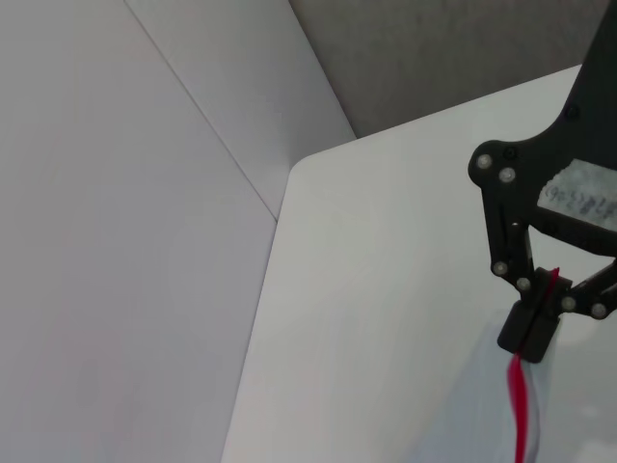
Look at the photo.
Tell me which of the surface at <307, 229> and the surface at <275, 371> is more distant from the lens. Answer in JSON.
=> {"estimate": "surface at <307, 229>"}
Tell me which of the surface at <468, 227> and the surface at <446, 373> is more distant from the lens. Answer in JSON.
=> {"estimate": "surface at <468, 227>"}
Tell me which of the surface at <279, 92> and the surface at <407, 191> is more distant from the lens. Answer in JSON.
=> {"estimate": "surface at <279, 92>"}
Does the surface at <53, 419> sit beyond the 9cm mark from the camera? Answer in JSON.
=> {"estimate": true}
